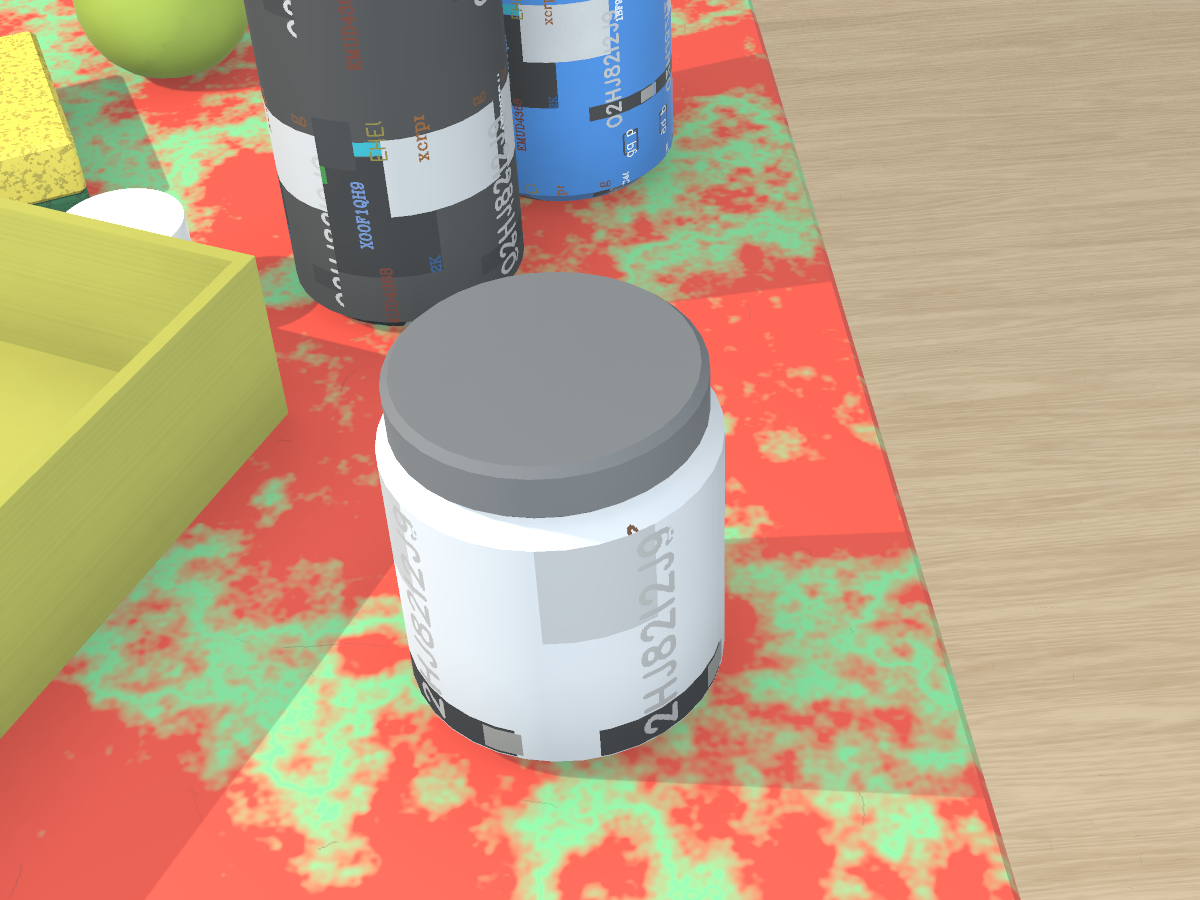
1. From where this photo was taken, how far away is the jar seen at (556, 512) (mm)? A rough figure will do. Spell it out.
Three hundred sixty-nine millimetres.
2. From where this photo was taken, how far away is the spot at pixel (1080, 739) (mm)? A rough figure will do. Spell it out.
One thousand three hundred three millimetres.
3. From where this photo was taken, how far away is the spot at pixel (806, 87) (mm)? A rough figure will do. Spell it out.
Two thousand seventy-four millimetres.
